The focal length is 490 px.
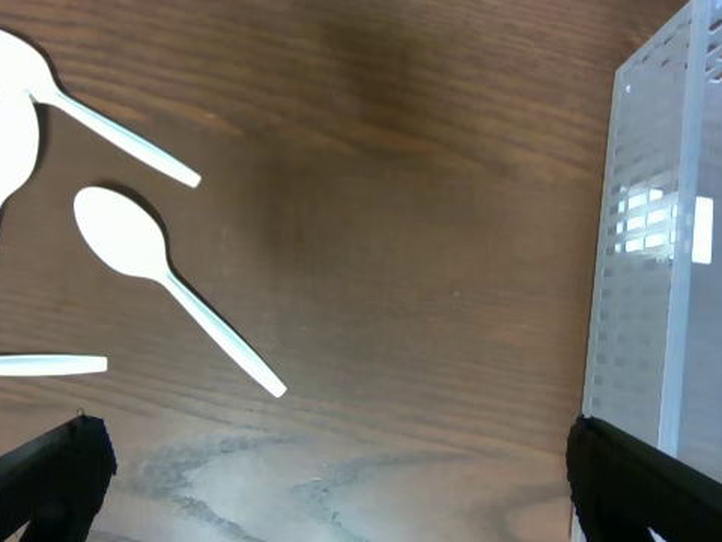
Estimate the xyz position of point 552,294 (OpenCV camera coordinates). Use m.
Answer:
(0.125, 0.015, 0.326)

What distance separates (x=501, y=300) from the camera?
32.0 cm

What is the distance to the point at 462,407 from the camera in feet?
1.018

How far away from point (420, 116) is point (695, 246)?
0.203 metres

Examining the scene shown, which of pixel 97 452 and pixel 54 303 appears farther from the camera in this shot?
pixel 54 303

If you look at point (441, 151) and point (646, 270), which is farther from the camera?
point (441, 151)

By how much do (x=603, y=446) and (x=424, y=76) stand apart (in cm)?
29.1

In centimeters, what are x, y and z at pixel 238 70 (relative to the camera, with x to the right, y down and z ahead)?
(-8.0, -13.0, 31.1)

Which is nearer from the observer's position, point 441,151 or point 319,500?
point 319,500

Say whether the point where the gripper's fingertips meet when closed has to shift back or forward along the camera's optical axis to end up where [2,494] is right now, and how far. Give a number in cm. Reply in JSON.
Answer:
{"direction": "back", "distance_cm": 3.0}

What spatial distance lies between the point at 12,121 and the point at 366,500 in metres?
0.315

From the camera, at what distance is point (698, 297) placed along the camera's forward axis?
0.334 metres

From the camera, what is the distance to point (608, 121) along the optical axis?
34.3cm

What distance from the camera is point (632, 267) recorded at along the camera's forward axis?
28.6 centimetres

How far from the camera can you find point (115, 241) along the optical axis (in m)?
0.287

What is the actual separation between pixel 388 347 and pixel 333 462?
0.078 m

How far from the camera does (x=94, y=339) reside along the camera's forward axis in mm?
284

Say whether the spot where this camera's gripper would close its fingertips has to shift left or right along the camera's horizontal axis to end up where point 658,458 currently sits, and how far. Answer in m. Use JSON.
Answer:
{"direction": "right", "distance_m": 0.051}

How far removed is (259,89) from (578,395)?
28.5 cm

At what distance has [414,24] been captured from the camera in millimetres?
331

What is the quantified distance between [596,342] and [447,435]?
11.1 centimetres

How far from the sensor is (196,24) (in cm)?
31.0

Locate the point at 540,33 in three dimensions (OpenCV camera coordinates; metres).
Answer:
(0.123, -0.163, 0.342)

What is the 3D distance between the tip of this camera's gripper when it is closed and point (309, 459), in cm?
21.7

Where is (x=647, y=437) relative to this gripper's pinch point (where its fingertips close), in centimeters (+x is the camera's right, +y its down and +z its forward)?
(14.7, 4.8, 15.1)

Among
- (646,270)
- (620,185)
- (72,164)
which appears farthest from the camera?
(620,185)

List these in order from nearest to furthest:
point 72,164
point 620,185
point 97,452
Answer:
1. point 97,452
2. point 72,164
3. point 620,185
